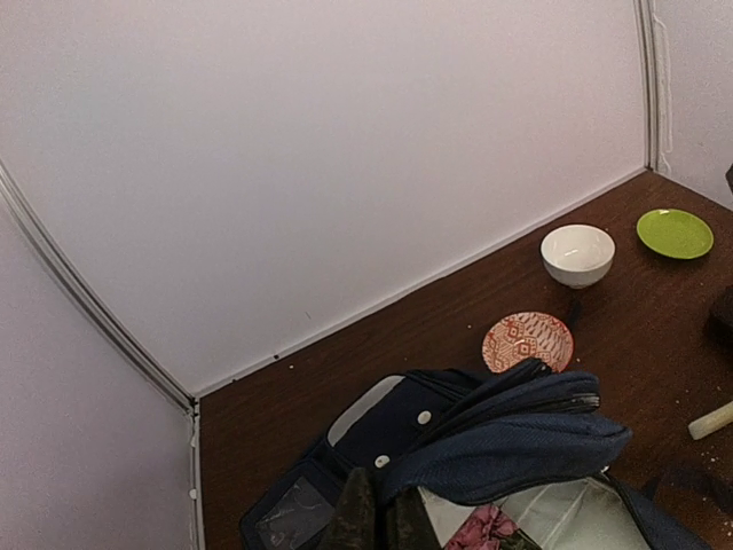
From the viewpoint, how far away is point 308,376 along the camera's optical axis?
0.627 metres

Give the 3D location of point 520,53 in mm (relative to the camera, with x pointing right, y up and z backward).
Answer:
(247, 399, -546)

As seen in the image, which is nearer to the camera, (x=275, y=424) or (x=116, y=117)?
(x=116, y=117)

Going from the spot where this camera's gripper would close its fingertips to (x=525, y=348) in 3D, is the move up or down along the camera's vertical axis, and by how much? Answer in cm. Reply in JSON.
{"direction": "down", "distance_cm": 3.3}

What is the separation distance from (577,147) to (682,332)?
1.418ft

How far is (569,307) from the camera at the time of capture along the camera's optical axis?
1.791ft

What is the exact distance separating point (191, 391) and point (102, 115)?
528 mm

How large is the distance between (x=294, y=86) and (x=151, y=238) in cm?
31.3

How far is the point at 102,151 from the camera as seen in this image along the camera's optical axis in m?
0.431

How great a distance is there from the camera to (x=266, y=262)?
609 mm

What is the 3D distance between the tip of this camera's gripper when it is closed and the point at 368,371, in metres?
0.507

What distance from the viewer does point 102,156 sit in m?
0.435

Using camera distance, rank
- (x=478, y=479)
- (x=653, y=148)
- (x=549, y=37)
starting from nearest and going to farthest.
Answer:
(x=478, y=479) → (x=549, y=37) → (x=653, y=148)

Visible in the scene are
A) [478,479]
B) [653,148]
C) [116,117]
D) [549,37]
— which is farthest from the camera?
[653,148]

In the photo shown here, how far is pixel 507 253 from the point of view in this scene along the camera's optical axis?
0.694 metres

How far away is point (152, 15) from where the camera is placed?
36.3 cm

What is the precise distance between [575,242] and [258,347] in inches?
23.32

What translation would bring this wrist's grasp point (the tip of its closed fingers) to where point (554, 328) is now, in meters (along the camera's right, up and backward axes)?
(0.237, -0.002, -0.381)

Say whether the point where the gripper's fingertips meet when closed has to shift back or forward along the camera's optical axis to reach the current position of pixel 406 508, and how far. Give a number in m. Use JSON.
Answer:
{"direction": "back", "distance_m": 0.020}

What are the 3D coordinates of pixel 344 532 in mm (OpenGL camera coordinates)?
(-6, -48, -65)

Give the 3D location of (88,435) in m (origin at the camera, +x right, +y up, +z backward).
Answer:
(-0.396, -0.205, -0.402)

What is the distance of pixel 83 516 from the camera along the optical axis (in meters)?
0.314

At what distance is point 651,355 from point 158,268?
29.22 inches

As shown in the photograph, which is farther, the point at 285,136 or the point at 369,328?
the point at 369,328

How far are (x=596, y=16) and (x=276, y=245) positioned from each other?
74.6 centimetres

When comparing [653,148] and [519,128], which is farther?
[653,148]

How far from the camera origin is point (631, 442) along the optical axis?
0.358 m
